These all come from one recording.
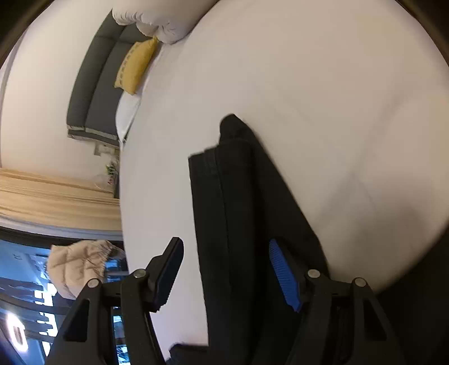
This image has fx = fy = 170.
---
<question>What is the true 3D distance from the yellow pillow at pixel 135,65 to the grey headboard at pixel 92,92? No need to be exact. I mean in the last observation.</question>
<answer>738 mm</answer>
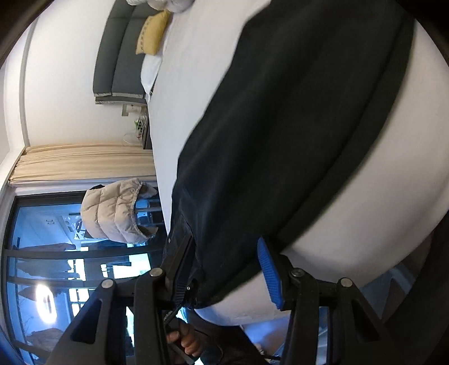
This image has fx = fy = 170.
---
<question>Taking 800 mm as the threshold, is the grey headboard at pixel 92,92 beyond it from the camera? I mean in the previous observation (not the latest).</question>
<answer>yes</answer>
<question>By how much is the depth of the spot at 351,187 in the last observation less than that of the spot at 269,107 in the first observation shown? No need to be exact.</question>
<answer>44 mm</answer>
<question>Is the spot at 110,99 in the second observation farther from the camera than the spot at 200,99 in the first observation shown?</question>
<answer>yes</answer>
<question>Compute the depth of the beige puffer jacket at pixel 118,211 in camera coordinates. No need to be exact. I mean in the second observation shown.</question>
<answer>1115 mm</answer>
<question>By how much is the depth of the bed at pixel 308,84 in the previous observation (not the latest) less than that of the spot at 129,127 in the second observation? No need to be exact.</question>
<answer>1776 mm</answer>
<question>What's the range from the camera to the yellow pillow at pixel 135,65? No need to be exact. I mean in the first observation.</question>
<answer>728 mm</answer>
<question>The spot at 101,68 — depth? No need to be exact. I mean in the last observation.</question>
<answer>1081 mm</answer>
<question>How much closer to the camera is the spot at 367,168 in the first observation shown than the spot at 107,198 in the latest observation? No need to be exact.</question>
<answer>1051 mm</answer>
